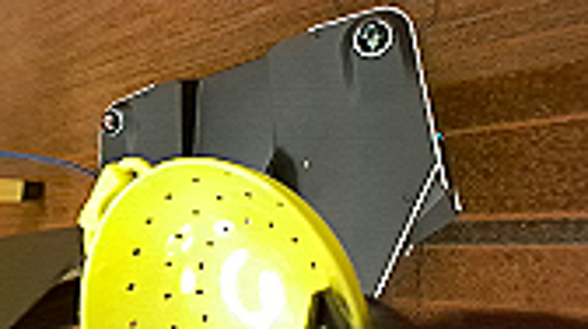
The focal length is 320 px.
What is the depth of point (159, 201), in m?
0.14
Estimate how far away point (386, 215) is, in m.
0.41
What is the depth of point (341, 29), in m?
0.47
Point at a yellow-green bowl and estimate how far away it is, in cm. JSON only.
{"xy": [211, 253], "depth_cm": 15.4}
